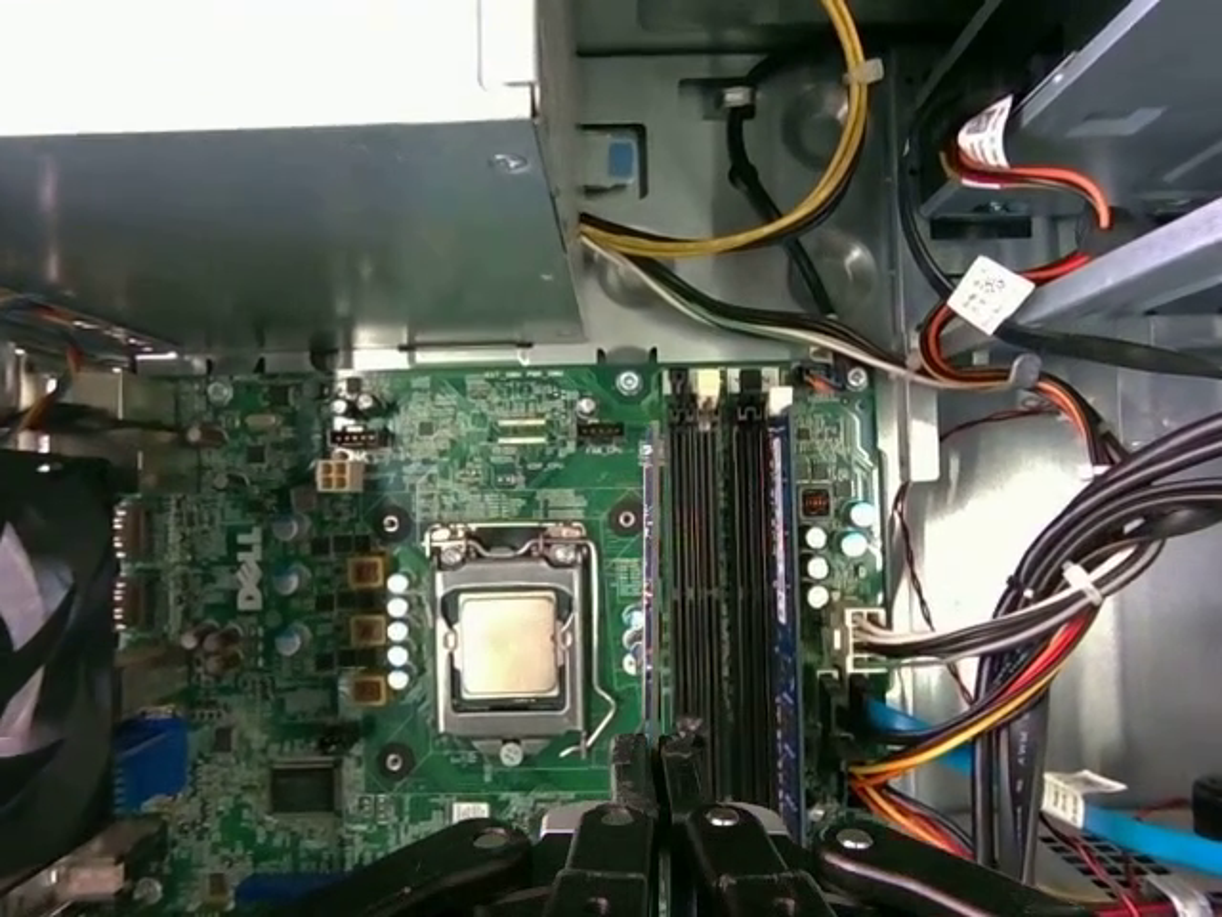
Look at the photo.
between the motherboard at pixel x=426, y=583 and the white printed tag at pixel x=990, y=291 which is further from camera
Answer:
The motherboard.
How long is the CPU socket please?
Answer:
Approximately 0.066 m.
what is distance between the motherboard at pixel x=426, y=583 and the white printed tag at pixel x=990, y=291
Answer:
Approximately 0.176 m.
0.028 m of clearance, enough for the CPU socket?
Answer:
No.
